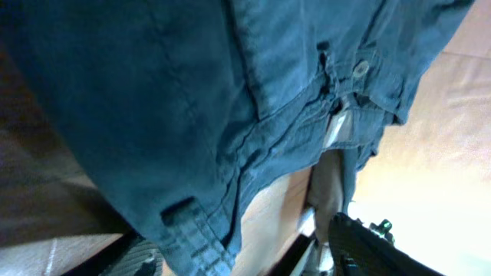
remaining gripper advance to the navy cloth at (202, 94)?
about 0.012 metres
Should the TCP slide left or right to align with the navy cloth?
left
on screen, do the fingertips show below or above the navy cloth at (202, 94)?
below
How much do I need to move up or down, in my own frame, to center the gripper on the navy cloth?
0.048 metres up
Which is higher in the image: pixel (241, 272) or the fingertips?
the fingertips
